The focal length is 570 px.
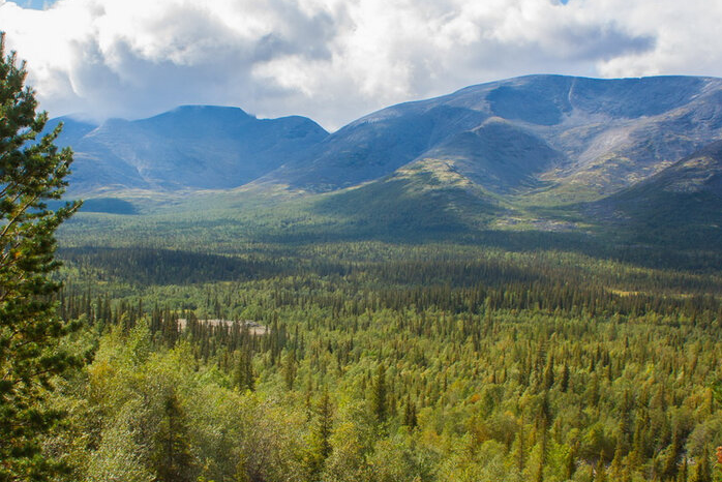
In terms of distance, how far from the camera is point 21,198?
18.5 m

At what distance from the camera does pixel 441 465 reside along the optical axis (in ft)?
198

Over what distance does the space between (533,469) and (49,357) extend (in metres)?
62.7

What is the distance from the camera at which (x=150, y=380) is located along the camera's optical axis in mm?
43632

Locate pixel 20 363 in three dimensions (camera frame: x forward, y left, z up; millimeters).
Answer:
(17708, 11230, -4060)

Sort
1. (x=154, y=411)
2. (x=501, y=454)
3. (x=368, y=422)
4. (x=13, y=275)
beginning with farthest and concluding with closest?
(x=501, y=454) → (x=368, y=422) → (x=154, y=411) → (x=13, y=275)

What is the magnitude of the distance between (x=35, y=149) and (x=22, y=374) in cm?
760

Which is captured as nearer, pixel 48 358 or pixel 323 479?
pixel 48 358

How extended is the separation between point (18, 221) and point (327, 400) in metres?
38.1

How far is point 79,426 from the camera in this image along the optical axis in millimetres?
37956

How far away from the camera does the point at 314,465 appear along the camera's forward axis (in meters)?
48.4

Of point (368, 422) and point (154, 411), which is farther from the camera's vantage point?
point (368, 422)

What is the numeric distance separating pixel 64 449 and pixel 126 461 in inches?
175

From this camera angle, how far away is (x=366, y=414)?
212 feet

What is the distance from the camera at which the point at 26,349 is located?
696 inches

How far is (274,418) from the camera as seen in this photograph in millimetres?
50396

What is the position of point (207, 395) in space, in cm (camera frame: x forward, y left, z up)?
(5271, 1494, -1506)

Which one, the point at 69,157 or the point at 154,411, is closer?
the point at 69,157

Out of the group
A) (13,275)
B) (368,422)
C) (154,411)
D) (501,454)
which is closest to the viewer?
(13,275)

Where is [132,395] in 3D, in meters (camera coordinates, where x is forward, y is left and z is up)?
(42.76, 18.08, -12.30)

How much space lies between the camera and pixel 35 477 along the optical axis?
17710 mm

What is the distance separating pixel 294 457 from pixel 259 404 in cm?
937

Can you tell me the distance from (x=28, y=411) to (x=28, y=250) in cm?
534
